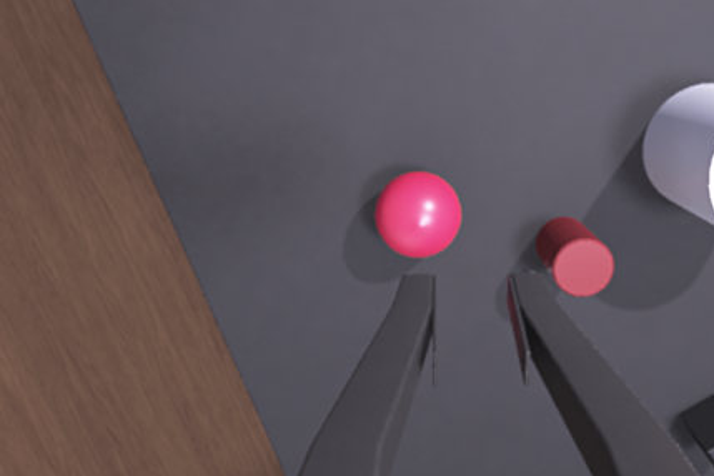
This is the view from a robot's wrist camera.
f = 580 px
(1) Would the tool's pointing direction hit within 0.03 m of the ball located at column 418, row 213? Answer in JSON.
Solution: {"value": false}
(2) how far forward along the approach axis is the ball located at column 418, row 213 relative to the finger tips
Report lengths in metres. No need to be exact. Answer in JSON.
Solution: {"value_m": 0.17}
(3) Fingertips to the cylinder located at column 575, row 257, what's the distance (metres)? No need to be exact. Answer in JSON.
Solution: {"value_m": 0.21}
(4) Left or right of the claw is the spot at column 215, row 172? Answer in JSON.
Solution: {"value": "left"}
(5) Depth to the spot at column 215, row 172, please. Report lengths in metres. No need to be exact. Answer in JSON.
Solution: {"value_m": 0.41}
